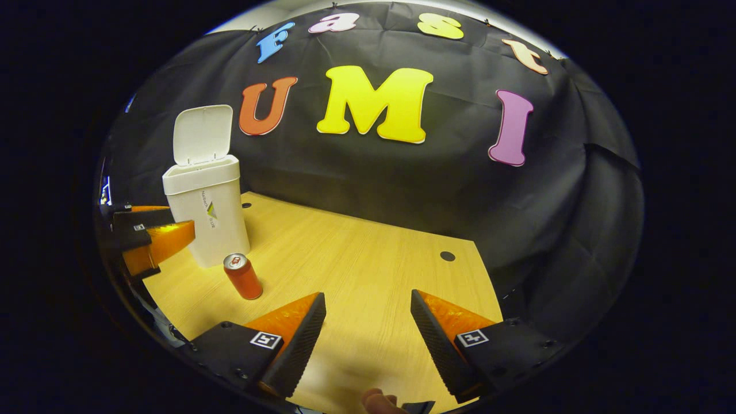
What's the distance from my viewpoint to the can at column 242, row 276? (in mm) It's 257 mm away.
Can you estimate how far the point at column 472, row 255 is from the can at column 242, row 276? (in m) Estimated: 0.643 m.
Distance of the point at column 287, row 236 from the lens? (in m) Close to 0.533 m.
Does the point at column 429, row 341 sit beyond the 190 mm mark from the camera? No.
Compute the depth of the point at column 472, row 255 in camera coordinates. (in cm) It's 54.0 cm away.
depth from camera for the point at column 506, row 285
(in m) Estimated at 0.667 m.
